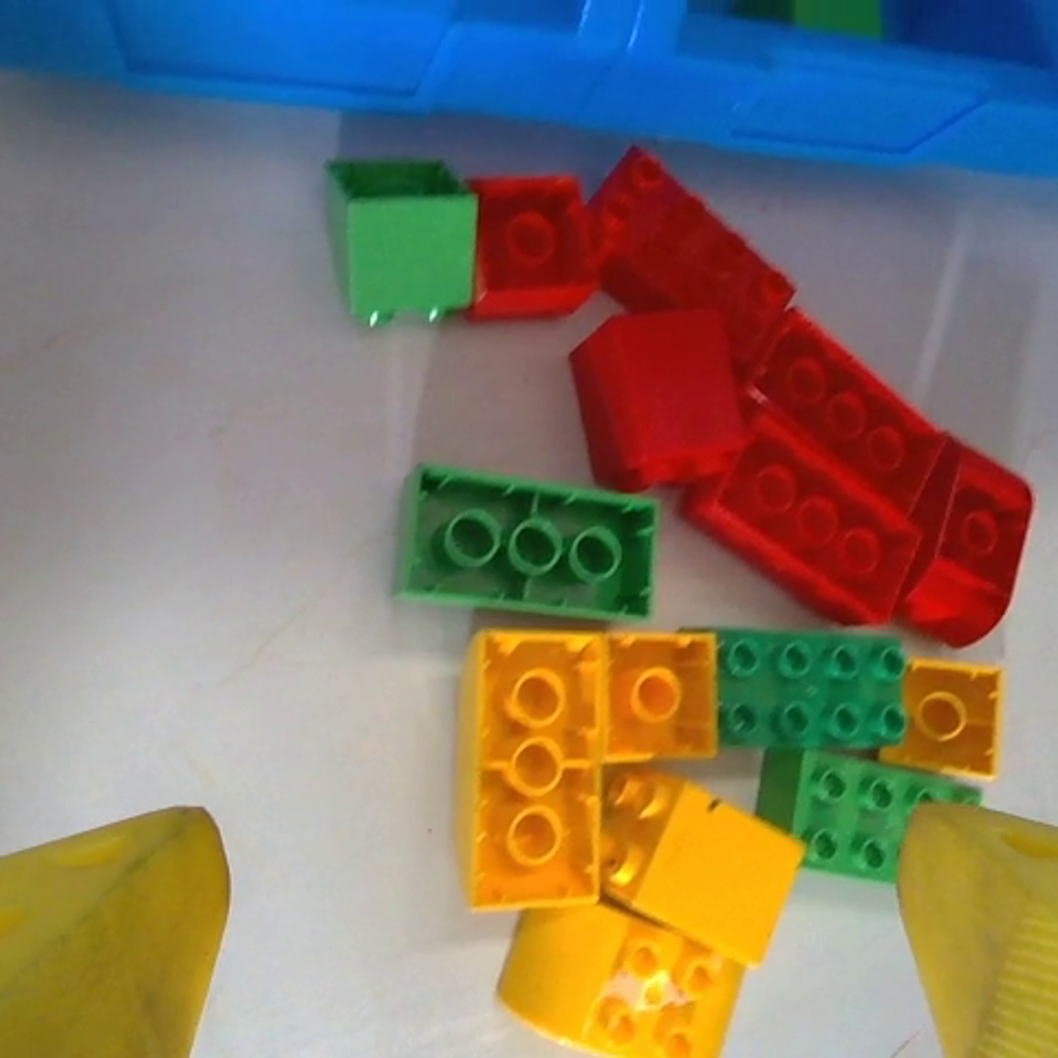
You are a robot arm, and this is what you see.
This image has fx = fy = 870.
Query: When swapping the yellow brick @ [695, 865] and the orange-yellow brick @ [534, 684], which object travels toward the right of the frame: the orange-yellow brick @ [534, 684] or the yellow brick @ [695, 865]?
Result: The orange-yellow brick
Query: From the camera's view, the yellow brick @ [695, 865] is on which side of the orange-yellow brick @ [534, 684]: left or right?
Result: Right
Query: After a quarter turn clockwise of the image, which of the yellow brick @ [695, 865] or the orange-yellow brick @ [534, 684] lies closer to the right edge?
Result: The orange-yellow brick
